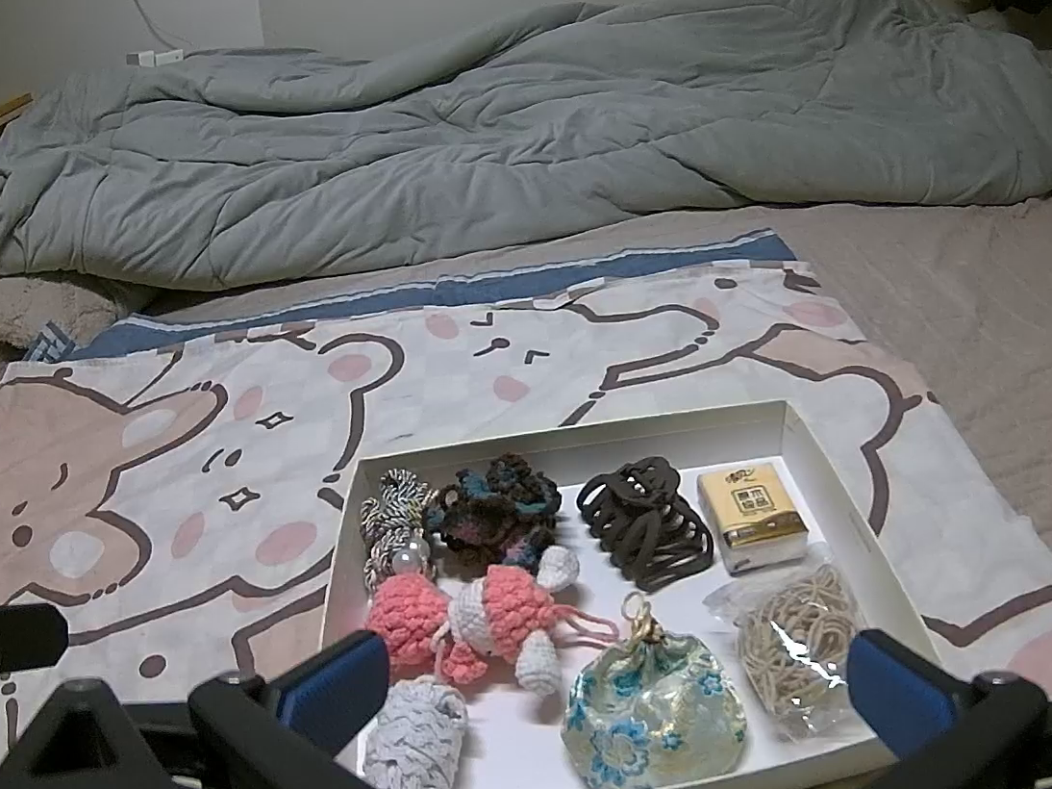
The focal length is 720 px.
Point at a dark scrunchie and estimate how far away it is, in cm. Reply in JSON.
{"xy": [638, 514], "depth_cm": 43.7}
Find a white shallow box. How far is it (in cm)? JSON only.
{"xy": [514, 775], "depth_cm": 34.3}
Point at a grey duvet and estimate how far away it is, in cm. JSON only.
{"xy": [215, 170], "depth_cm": 81.4}
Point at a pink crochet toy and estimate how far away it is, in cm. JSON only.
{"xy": [504, 614], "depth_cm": 36.9}
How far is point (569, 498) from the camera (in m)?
0.502
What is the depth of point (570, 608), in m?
0.398
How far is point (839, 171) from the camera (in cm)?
92.3
